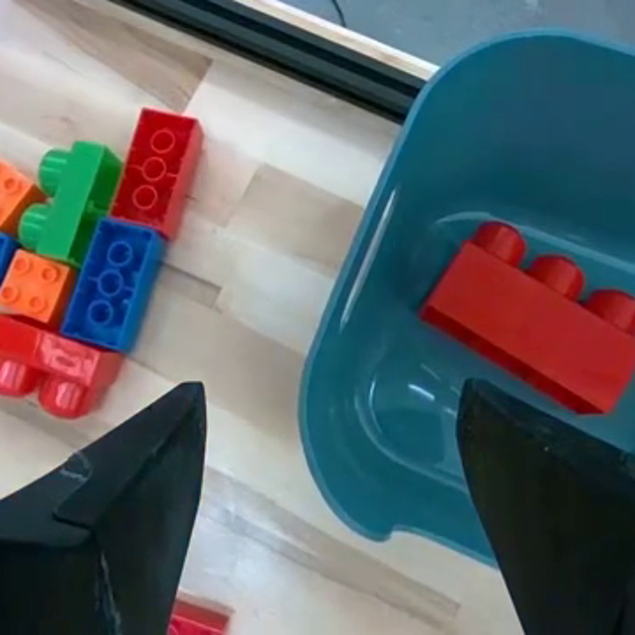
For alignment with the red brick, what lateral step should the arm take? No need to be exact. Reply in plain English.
For the fingers to line up with the red brick, the hand should shift 10 cm right.
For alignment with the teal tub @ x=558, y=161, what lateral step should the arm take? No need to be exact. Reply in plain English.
For the fingers to line up with the teal tub, the hand should shift 11 cm right.
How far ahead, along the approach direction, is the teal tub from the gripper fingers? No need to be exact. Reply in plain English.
The axial distance from the jaws to the teal tub is 16 cm.
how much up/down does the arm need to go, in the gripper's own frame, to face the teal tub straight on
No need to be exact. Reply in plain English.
To line the gripper up with the teal tub in its own frame, it must move 3 cm up.
